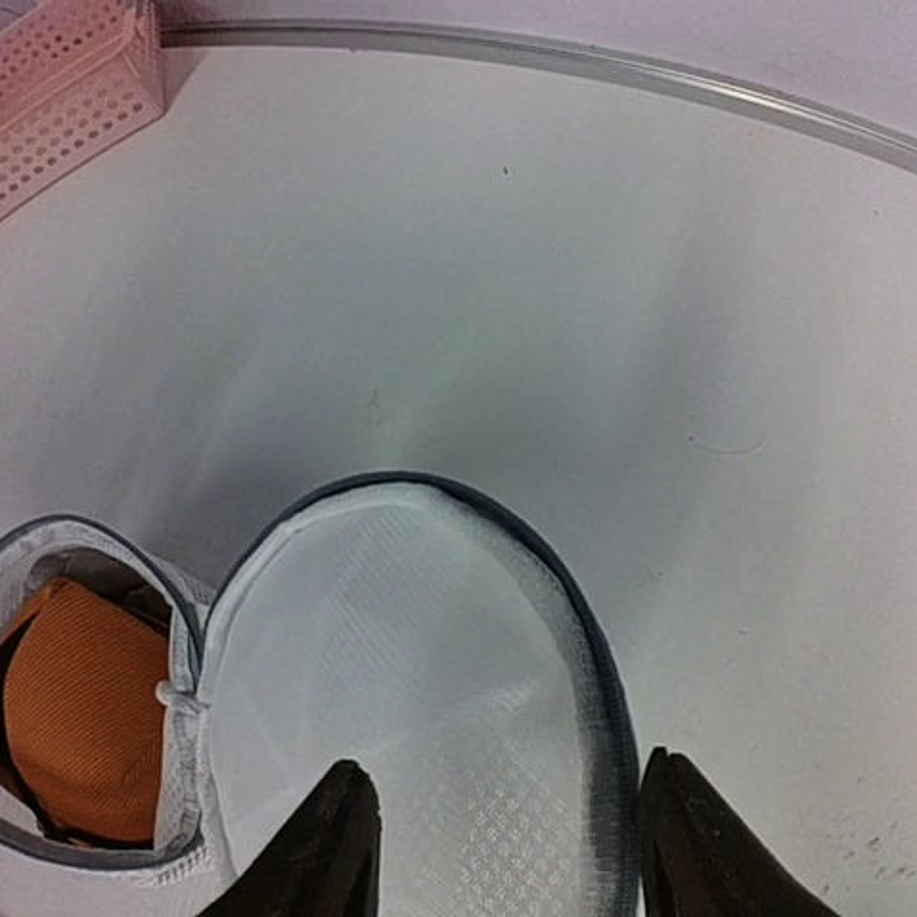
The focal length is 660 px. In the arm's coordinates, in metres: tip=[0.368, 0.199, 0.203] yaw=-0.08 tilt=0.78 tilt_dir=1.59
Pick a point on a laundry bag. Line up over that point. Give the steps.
Laundry bag: pixel (399, 630)
Where the gripper would land: (526, 761)
Gap right in the image ~ -0.028 m
Gap up in the image ~ 0.028 m
Image right, in the arm's axes = (cos(yaw), sin(yaw)) = (cos(-0.08), sin(-0.08)) = (0.997, -0.080)
Image up, in the arm's axes = (-sin(yaw), cos(yaw)) = (0.080, 0.997)
Move = gap right * image right + gap up * image up = -0.028 * (0.997, -0.080) + 0.028 * (0.080, 0.997) = (-0.026, 0.030) m
Goal = tip + move = (0.368, 0.199) + (-0.026, 0.030) = (0.342, 0.229) m
Distance to move = sqrt((-0.026)**2 + 0.030**2) = 0.040 m
Lined up to begin with (within 0.02 m)? 0.040 >= 0.02, so no
